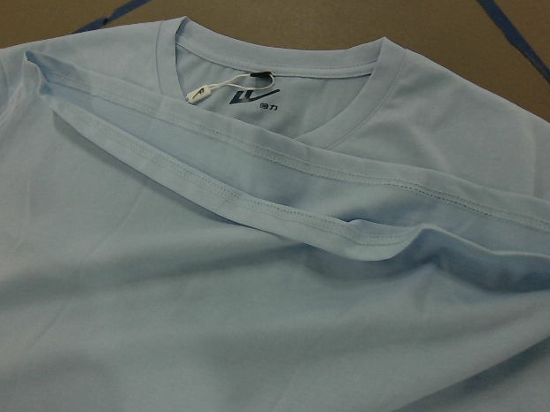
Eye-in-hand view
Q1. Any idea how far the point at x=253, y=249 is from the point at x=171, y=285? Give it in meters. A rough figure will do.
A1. The distance is about 0.06 m.

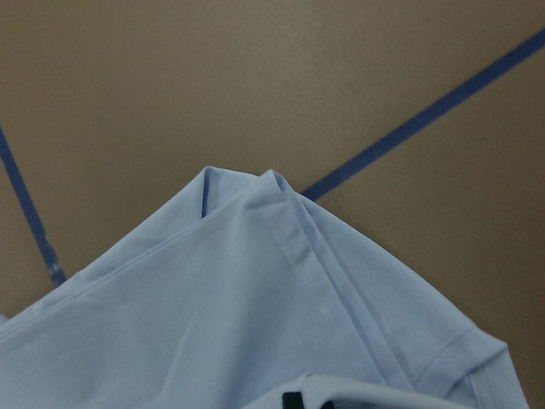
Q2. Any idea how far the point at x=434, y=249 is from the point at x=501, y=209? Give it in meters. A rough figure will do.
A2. The distance is about 0.05 m.

